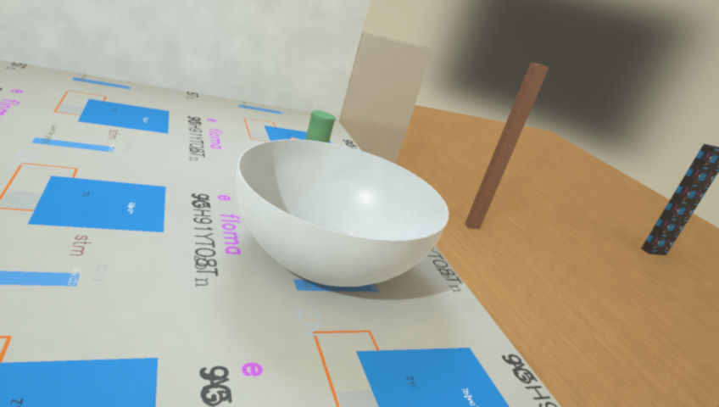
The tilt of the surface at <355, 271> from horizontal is 66°.
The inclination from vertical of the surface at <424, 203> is 10°.
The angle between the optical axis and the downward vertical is 65°.
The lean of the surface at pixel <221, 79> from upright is 0°.
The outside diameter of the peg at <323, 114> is 0.033 m.
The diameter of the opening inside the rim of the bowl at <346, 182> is 0.220 m.
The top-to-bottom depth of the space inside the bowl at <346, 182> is 0.088 m.
